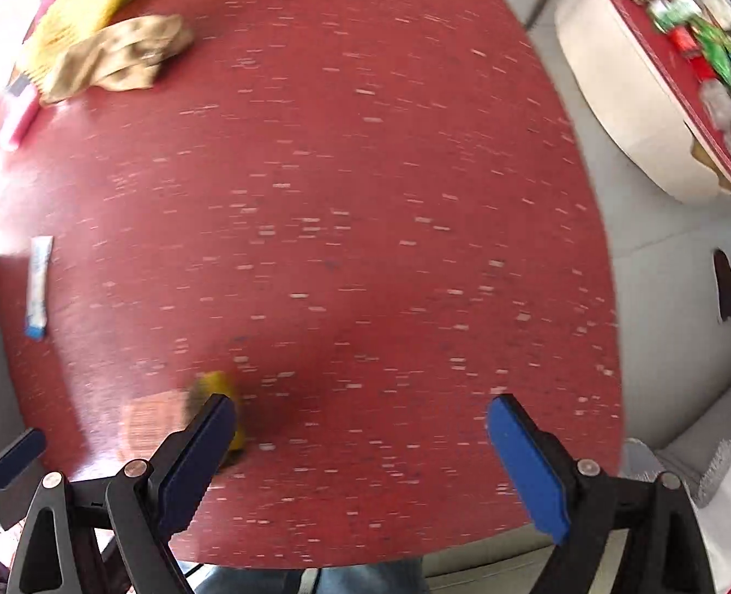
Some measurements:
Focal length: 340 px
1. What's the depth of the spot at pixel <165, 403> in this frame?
0.146 m
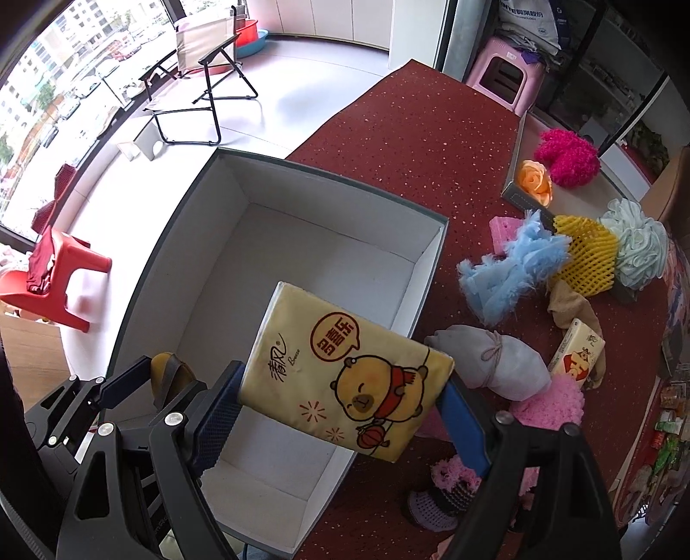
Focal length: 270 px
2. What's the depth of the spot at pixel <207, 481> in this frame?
0.196 m
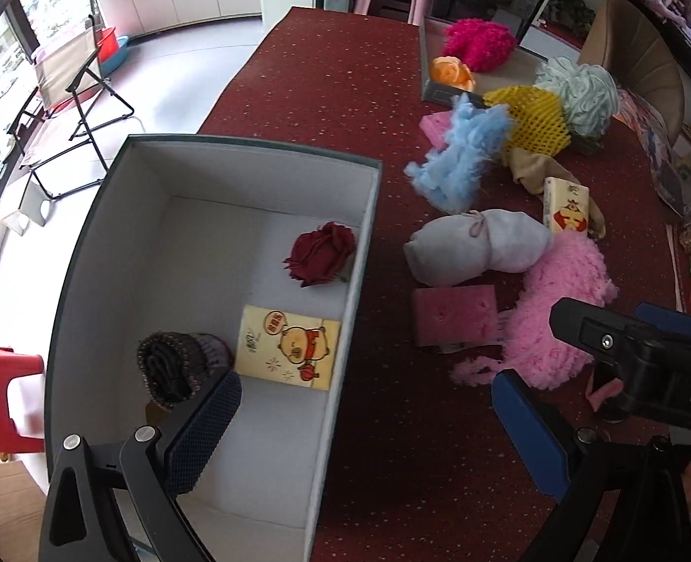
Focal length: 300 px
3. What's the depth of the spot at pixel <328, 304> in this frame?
0.243 m
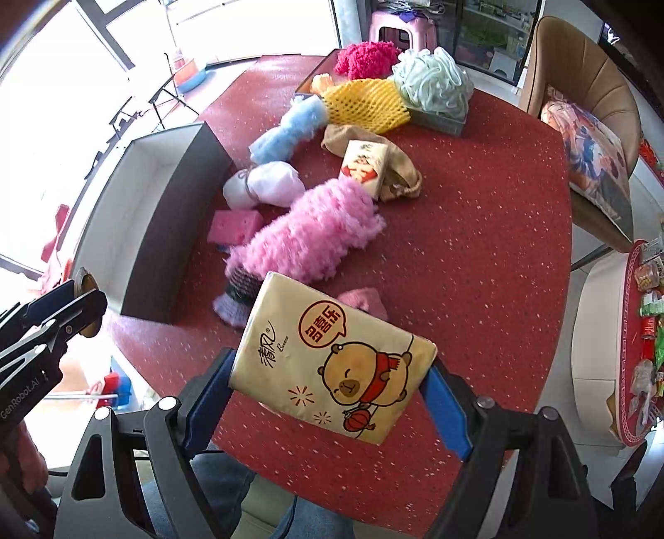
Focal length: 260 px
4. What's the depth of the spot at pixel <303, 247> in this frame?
0.232 m
